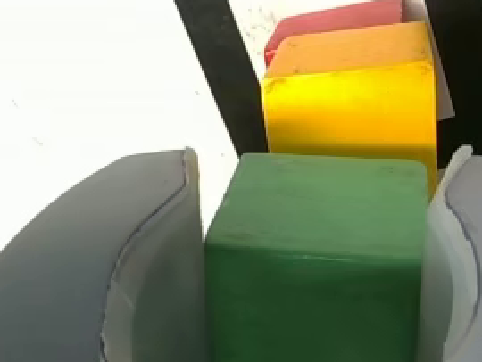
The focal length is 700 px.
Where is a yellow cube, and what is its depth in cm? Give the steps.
Position in the image: (350, 93)
Edges: (265, 110), (434, 104)
Apparent size = sqrt((434 - 265)^2 + (110 - 104)^2) = 169 px
Real size ≈ 3.9 cm
Depth = focal length * real size / apparent size = 700 * 3.9 / 169 = 16.2 cm
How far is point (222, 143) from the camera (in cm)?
26.5
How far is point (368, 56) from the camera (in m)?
0.166
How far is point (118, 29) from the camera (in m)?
0.252
